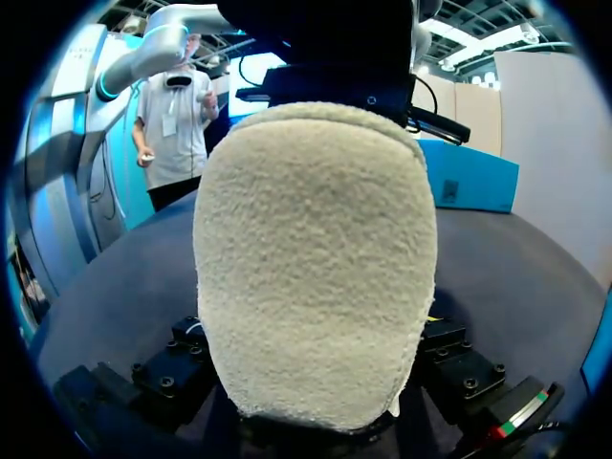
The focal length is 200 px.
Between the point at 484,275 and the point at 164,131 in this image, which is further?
the point at 164,131

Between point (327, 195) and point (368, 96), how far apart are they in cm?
7.5

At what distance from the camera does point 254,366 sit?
0.046 meters

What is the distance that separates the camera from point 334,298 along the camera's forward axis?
0.046 metres

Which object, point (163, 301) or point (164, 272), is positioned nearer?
point (163, 301)

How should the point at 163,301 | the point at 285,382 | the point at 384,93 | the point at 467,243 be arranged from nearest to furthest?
the point at 285,382 < the point at 384,93 < the point at 163,301 < the point at 467,243

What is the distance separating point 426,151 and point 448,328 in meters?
0.426

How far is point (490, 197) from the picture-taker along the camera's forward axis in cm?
35.5

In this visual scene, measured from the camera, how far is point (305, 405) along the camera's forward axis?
43 mm

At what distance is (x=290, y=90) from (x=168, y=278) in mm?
210

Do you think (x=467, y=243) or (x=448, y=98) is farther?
(x=448, y=98)

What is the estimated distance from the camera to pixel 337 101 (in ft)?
0.284

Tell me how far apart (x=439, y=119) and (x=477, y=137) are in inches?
97.66

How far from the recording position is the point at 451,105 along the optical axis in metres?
1.702

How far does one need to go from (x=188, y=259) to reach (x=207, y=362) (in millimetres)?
188

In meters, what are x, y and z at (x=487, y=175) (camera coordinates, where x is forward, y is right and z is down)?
(0.331, 0.387, -0.138)

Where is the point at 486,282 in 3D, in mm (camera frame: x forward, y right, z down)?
(157, 179, 51)

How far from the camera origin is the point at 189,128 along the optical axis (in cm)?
76.6

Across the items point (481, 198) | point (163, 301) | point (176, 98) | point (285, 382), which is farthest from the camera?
point (176, 98)

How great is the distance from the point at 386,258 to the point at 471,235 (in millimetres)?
312

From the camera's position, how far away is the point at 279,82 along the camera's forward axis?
0.296ft

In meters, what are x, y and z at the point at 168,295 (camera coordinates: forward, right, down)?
(0.147, -0.145, 0.058)

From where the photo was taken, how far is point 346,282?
45mm
